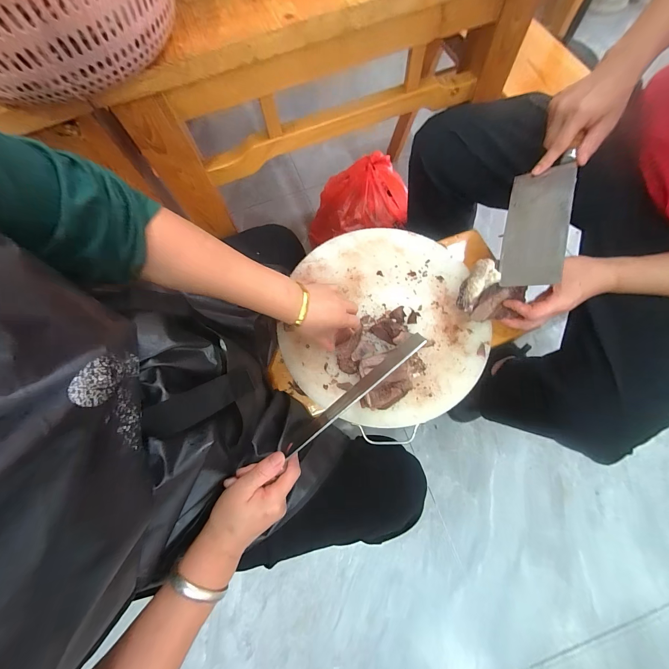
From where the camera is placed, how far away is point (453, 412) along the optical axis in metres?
0.86

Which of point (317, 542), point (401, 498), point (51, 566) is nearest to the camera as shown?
point (51, 566)

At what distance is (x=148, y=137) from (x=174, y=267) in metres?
0.28

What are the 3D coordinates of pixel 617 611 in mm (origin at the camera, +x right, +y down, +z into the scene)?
(674, 661, 712)

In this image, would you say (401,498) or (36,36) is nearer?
(36,36)

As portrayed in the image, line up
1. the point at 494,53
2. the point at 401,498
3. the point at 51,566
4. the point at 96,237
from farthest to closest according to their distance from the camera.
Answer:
1. the point at 494,53
2. the point at 401,498
3. the point at 96,237
4. the point at 51,566

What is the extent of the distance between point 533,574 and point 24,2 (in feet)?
4.10

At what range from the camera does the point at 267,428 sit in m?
0.43

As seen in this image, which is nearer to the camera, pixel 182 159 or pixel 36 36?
pixel 36 36

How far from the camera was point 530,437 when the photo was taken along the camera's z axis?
33.85 inches

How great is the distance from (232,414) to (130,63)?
1.294ft

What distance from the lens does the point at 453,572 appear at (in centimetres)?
75.5

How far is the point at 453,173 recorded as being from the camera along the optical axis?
59.8cm

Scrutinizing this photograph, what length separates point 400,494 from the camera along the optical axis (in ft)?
1.54

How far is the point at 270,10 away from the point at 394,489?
2.288ft

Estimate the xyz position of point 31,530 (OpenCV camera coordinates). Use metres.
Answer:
(-0.139, 0.090, 0.136)

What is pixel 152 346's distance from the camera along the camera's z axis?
28.9 cm

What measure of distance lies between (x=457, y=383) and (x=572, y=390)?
0.543ft

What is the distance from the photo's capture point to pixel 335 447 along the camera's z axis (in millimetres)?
434

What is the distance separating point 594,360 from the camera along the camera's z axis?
0.43 meters

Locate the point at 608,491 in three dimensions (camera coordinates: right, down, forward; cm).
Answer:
(74.8, 42.8, 81.3)

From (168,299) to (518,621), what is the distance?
3.331 feet
